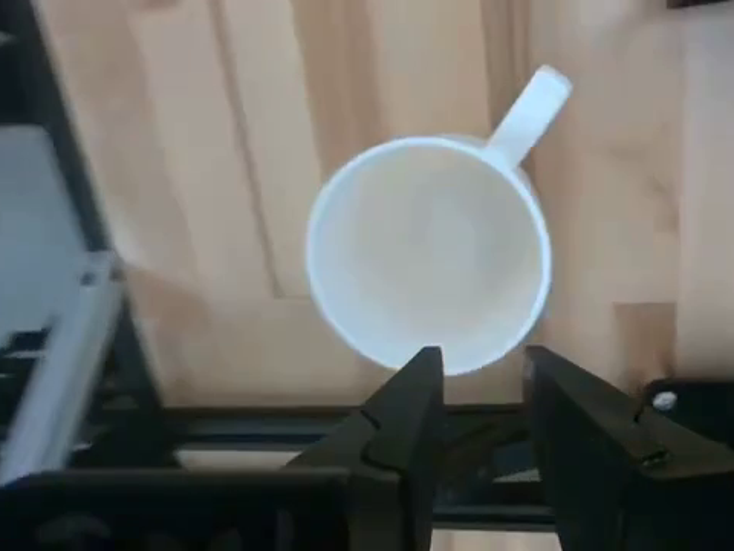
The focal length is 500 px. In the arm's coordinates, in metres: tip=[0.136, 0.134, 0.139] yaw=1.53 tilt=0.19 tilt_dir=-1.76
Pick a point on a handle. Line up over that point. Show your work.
Handle: pixel (540, 101)
Where the gripper would land: (512, 225)
Error right in the picture ≈ 0.010 m
Error up in the picture ≈ 0.056 m
Picture right, in the arm's axes = (cos(yaw), sin(yaw)) = (cos(1.53), sin(1.53)) = (0.041, 0.999)
Picture up, in the arm's axes = (-sin(yaw), cos(yaw)) = (-0.999, 0.041)
Move = error right × picture right + error up × picture up = 0.010 × (0.041, 0.999) + 0.056 × (-0.999, 0.041) = (-0.056, 0.012) m
Target = tip + move = (0.136, 0.134) + (-0.056, 0.012) = (0.080, 0.146) m
Length of the move = √((-0.056)² + 0.012²) = 0.057 m
Lined up already (within 0.02 m)? 0.057 ≥ 0.02, so no
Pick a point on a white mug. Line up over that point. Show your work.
White mug: pixel (468, 260)
Where the gripper would land: (512, 225)
Error right in the picture ≈ -0.020 m
Error up in the picture ≈ -0.018 m
Picture right, in the arm's axes = (cos(yaw), sin(yaw)) = (cos(1.53), sin(1.53)) = (0.041, 0.999)
Picture up, in the arm's axes = (-sin(yaw), cos(yaw)) = (-0.999, 0.041)
Move = error right × picture right + error up × picture up = -0.020 × (0.041, 0.999) + (-0.018) × (-0.999, 0.041) = (0.017, -0.021) m
Target = tip + move = (0.136, 0.134) + (0.017, -0.021) = (0.153, 0.113) m
Length of the move = √(0.017² + (-0.021)²) = 0.027 m
Lined up already (within 0.02 m)? 0.027 ≥ 0.02, so no
